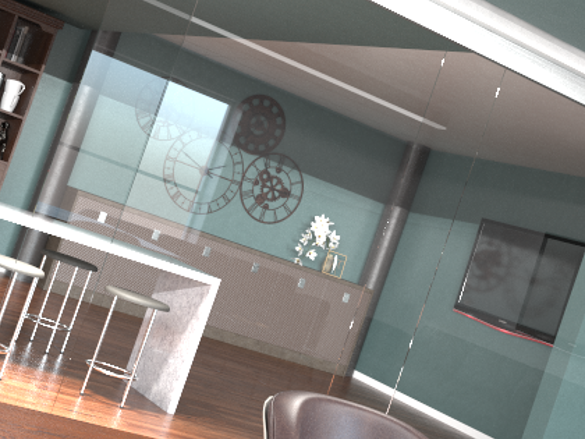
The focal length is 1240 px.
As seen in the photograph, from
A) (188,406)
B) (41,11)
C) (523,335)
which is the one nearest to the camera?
(188,406)

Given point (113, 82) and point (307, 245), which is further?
point (307, 245)

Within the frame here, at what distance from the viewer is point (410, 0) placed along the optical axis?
14.3 ft

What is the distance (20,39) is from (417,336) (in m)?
5.52

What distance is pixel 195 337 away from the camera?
13.7 ft

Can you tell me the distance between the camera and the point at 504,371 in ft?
16.0

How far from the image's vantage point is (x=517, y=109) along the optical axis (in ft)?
15.4

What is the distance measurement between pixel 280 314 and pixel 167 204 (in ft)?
1.96

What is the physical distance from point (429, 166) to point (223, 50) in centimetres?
94

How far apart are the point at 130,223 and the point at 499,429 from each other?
181 cm

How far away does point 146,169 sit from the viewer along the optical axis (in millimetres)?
4004

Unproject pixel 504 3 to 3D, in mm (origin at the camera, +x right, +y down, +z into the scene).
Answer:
(749, -762, 4339)

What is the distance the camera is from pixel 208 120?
13.4ft

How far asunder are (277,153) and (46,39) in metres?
5.55

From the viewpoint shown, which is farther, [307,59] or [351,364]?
[351,364]

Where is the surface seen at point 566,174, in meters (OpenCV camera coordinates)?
(1.08, -0.18, 4.86)

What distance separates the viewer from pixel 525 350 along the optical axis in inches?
193

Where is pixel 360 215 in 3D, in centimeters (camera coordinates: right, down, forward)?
(24, -2, 443)

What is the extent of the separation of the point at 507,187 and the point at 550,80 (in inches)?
17.5

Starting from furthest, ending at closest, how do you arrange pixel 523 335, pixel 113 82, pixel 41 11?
pixel 41 11
pixel 523 335
pixel 113 82

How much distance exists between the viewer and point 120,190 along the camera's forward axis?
3981mm

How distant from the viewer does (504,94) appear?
4.65 meters

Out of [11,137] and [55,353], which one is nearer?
[55,353]
